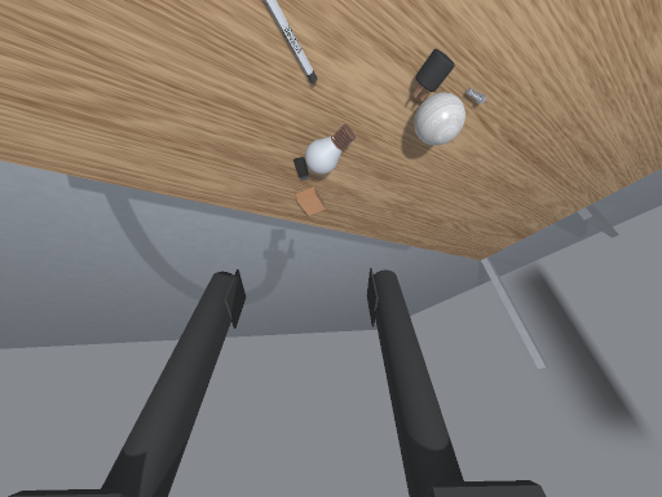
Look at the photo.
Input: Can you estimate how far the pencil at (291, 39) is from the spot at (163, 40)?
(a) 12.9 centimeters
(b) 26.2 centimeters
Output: a
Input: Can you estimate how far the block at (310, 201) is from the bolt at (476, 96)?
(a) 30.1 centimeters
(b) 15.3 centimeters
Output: a
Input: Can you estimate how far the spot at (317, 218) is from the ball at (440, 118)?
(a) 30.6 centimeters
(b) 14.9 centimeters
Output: a
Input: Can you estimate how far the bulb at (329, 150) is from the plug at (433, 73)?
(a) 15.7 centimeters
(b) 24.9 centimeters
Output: a
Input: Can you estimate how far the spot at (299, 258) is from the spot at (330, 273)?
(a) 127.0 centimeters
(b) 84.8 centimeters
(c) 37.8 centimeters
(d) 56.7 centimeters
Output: d
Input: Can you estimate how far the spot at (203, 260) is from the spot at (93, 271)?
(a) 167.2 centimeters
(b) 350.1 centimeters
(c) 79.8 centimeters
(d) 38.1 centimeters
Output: c
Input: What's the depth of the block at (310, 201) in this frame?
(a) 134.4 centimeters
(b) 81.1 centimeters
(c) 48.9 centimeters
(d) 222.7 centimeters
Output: c
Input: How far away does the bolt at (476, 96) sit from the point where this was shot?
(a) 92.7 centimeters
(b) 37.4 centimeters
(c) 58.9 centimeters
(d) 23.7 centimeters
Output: b
